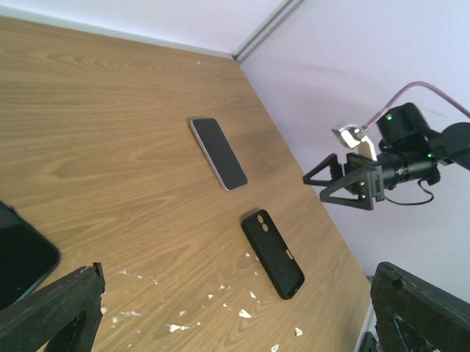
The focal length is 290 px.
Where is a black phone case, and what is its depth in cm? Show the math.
Location: (281, 267)
Edges: (251, 215), (295, 292)
Size in pixels = sqrt((295 - 251)^2 + (292 - 215)^2) = 89 px
True size: about 15.2 cm
Depth = focal length * true size / size in pixels = 290 * 15.2 / 89 = 49.5 cm
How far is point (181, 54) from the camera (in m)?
0.610
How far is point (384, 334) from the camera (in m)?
0.086
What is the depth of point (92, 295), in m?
0.089
